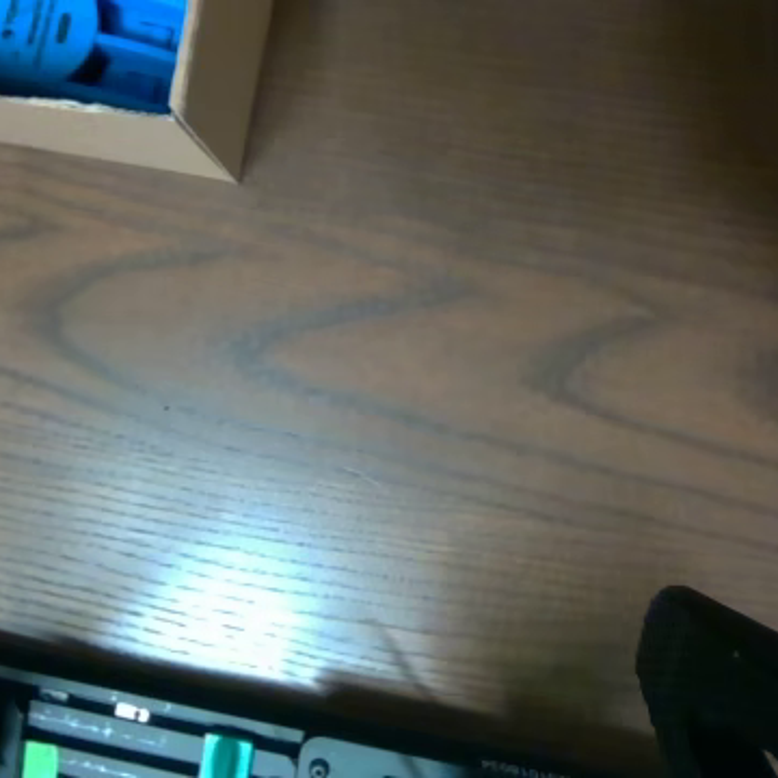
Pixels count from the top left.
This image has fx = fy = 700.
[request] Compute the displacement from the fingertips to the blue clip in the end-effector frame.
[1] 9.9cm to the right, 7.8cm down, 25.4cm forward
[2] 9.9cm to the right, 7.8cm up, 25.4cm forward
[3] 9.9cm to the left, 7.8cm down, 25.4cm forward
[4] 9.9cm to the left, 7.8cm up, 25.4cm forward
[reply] [4] 9.9cm to the left, 7.8cm up, 25.4cm forward
